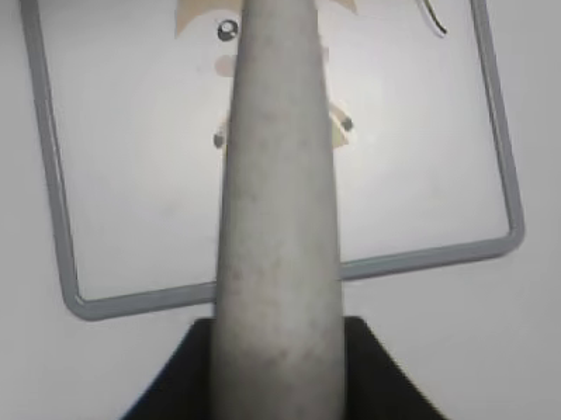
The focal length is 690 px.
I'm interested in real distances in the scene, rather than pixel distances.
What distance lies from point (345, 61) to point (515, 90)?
86 mm

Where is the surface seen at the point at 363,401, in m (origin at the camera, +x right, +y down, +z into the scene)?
(0.011, 0.025, 0.089)

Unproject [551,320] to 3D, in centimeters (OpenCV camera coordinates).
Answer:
(13.3, 5.4, 33.6)

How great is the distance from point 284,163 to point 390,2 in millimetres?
268

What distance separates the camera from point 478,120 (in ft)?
1.108

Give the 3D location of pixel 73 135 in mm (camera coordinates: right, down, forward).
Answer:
(-97, -35, 328)

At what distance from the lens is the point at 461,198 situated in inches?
13.15

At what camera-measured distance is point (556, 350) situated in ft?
1.100

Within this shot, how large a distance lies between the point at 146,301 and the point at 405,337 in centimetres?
12.5

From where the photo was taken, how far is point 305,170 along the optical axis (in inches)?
3.76

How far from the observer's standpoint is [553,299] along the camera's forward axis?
337 mm

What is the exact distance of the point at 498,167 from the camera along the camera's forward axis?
1.103 feet

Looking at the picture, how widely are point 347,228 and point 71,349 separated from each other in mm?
143

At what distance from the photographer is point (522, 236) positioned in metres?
0.334

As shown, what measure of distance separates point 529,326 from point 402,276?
0.067m

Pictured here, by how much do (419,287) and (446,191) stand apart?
4.8cm

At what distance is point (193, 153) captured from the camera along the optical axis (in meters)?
0.329

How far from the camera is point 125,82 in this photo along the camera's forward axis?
331mm
